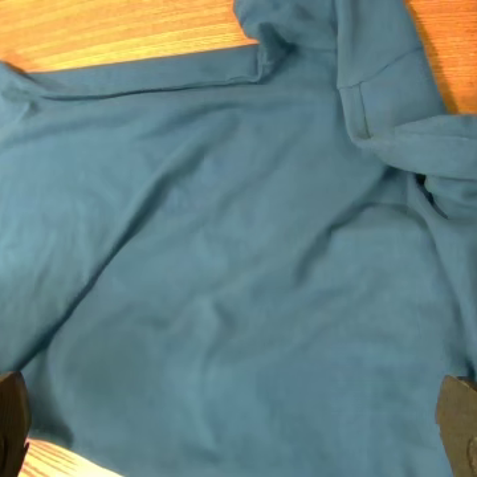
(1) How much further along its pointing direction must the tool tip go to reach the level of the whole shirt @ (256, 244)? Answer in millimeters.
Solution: 296 millimeters
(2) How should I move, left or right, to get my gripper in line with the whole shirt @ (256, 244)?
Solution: Right
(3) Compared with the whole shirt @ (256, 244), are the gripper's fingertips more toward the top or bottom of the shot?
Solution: Bottom
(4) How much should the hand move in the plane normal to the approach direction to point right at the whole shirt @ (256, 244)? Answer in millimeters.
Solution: Right by 11 millimeters, down by 103 millimeters
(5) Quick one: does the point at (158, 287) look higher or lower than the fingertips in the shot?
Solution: Higher
